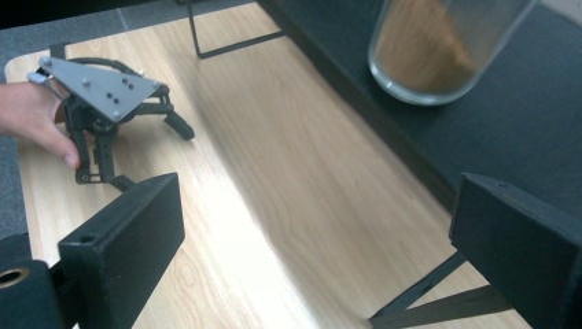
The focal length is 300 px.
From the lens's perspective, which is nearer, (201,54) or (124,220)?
(124,220)

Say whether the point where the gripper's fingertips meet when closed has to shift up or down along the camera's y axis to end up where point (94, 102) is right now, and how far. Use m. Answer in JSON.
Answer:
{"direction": "up", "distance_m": 0.062}

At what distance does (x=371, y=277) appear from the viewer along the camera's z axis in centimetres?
31.5

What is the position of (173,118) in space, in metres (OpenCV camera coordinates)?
(-0.146, -0.057, 0.372)

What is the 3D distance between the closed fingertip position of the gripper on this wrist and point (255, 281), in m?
0.23

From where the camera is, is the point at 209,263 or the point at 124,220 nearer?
the point at 124,220

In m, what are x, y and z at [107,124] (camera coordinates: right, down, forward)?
(-0.186, -0.041, 0.302)

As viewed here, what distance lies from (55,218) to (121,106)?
0.17m

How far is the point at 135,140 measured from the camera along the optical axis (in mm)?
396

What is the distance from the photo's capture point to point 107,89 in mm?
271

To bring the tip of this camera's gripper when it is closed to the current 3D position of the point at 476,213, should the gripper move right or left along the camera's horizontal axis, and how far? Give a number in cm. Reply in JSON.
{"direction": "right", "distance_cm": 4.3}

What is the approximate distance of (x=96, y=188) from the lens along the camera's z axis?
0.36m

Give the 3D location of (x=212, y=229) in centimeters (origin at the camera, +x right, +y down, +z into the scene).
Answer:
(-8.8, 7.3, 33.4)

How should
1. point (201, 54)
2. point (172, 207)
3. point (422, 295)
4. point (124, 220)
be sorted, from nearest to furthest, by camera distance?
point (124, 220), point (172, 207), point (422, 295), point (201, 54)

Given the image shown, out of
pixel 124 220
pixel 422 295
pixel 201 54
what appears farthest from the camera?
pixel 201 54

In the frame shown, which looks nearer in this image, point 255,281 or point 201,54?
point 255,281

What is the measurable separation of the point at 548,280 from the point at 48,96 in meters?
0.39

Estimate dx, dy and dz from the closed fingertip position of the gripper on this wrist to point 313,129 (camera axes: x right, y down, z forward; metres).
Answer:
(0.024, -0.056, 0.314)

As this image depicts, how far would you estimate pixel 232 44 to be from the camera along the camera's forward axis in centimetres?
51.7

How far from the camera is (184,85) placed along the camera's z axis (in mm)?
457

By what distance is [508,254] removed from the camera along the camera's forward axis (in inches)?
2.82

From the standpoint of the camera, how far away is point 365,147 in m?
0.41

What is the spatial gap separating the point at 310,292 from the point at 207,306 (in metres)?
0.10

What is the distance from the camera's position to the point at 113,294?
0.199ft

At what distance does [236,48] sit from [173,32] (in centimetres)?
12.2

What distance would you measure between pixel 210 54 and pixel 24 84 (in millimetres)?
266
